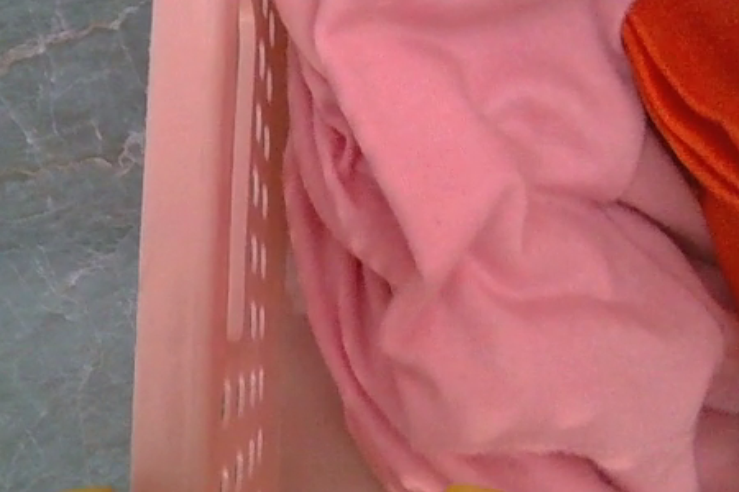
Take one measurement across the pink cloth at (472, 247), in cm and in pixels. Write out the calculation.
True size ≈ 8.6 cm
Endpoints: (303, 291), (688, 192)
Apparent size = √((688 − 303)² + (291 − 192)²) = 398 px
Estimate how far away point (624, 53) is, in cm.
13.1
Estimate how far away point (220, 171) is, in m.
0.102
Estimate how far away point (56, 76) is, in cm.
18.9
